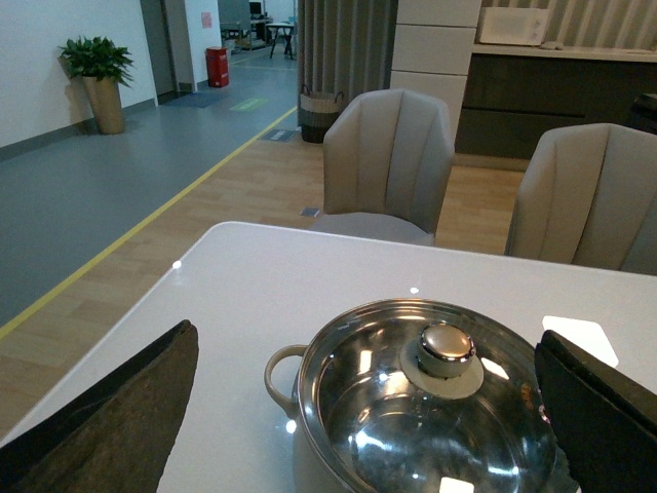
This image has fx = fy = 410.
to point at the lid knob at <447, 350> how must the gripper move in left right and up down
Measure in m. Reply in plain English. For the TCP to aim directly at the lid knob at <447, 350>, the required in-plane correction is 0.089 m right and 0.169 m down.
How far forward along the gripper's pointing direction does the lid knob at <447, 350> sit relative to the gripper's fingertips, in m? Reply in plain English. Depth-wise, along the approach, the lid knob at <447, 350> lies in front of the fingers by 0.174 m.
